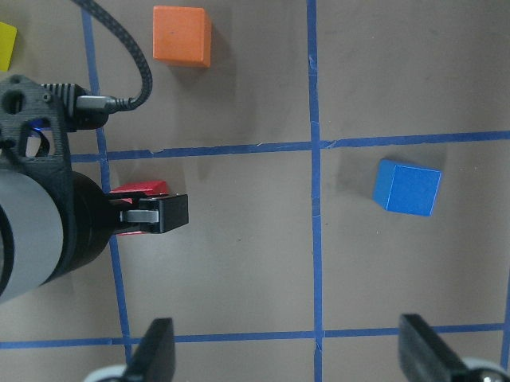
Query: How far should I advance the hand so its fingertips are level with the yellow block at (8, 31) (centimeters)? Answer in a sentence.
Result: The fingertips would come level with the yellow block at (8, 31) after a forward move of 25.3 centimeters.
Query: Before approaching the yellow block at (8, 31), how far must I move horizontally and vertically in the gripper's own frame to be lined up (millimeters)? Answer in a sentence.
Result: The in-plane displacement from the gripper axis to the yellow block at (8, 31) amounts to 276 millimeters left and 201 millimeters up.
